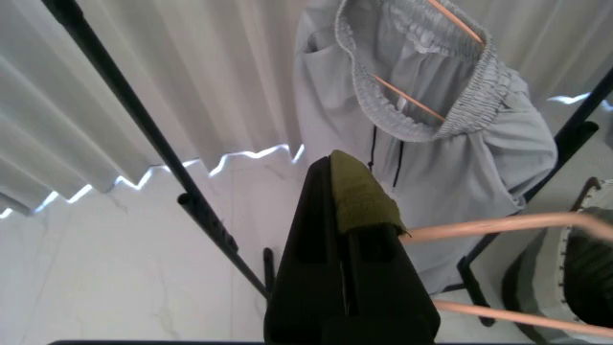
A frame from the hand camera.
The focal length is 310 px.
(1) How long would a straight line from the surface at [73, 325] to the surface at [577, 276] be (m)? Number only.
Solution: 1.836
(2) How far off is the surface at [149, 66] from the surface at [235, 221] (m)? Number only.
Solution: 0.705
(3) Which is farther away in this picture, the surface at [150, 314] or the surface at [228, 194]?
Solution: surface at [228, 194]
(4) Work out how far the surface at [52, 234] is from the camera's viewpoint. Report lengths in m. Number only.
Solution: 1.442
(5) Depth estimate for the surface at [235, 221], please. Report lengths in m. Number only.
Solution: 1.388
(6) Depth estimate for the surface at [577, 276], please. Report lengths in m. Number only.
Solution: 1.044
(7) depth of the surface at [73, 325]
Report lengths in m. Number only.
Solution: 1.185
